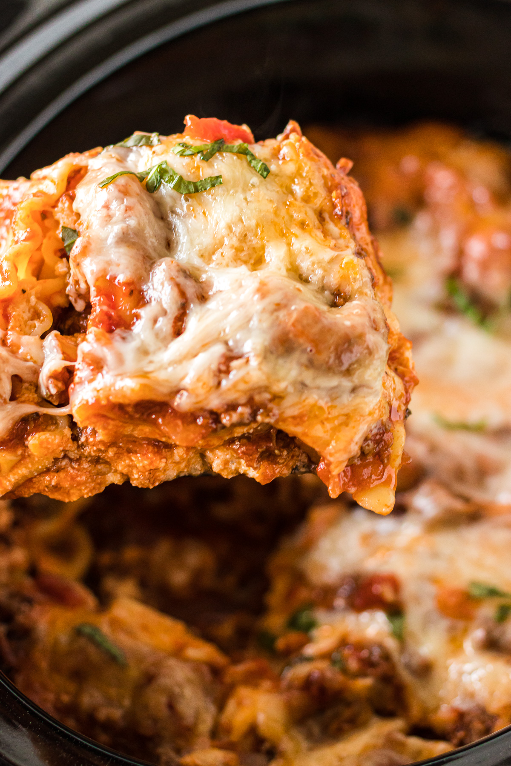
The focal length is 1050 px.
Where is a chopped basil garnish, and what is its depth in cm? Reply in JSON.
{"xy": [167, 178], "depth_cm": 22.2}
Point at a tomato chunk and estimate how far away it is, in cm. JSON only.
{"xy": [216, 130], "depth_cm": 23.6}
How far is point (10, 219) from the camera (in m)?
0.232
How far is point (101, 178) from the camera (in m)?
0.223
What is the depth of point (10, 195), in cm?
23.5
